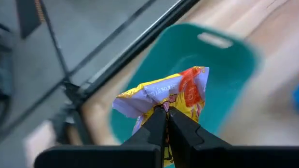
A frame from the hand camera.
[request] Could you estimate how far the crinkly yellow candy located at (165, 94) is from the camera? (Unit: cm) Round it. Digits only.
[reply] 10
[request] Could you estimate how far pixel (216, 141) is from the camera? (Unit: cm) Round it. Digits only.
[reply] 6
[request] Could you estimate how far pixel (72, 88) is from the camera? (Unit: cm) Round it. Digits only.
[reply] 37
